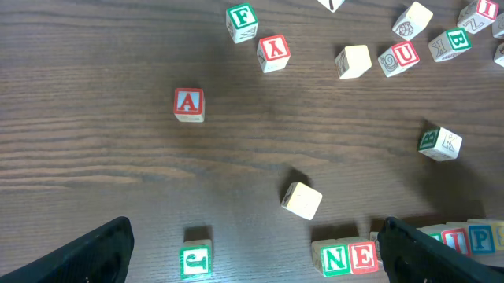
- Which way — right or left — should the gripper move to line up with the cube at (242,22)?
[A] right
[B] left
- B
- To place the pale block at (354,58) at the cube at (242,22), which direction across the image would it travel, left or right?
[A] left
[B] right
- A
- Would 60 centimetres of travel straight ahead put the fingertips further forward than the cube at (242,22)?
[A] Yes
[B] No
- A
